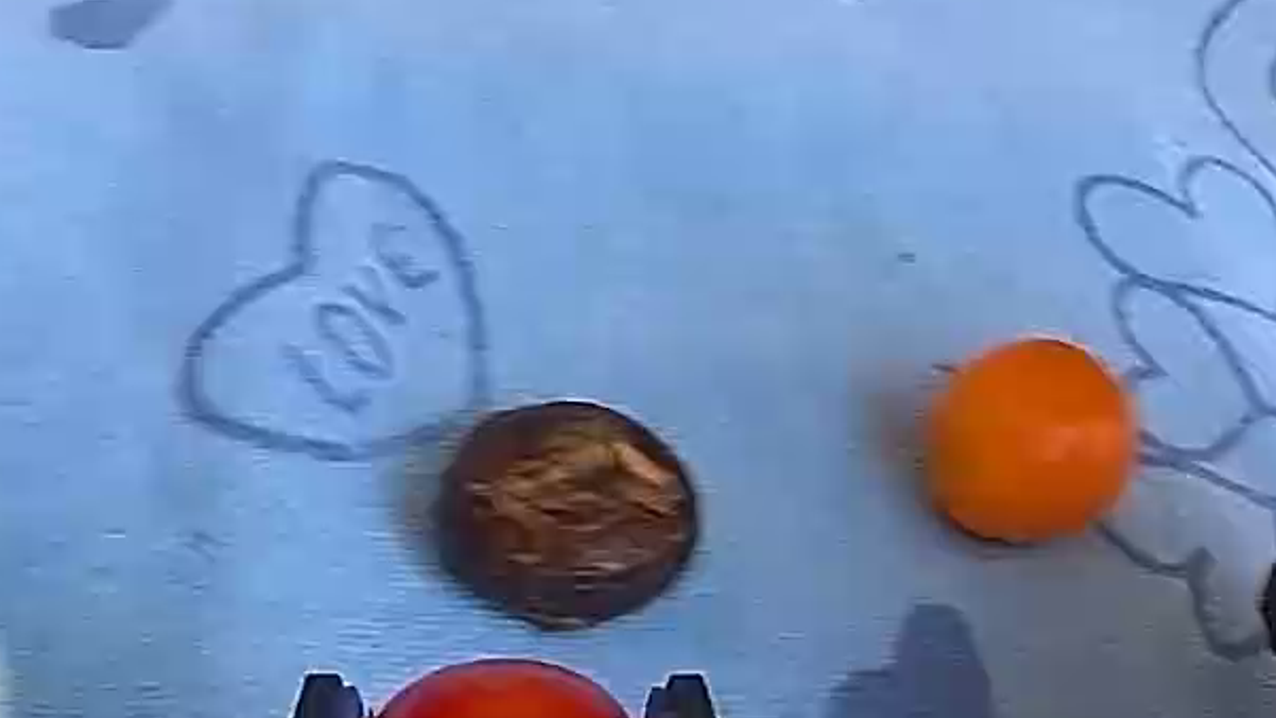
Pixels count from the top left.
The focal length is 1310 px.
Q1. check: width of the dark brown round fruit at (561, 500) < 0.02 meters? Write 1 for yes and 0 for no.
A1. 0

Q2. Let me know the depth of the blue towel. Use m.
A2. 0.301

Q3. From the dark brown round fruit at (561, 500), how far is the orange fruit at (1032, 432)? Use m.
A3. 0.086

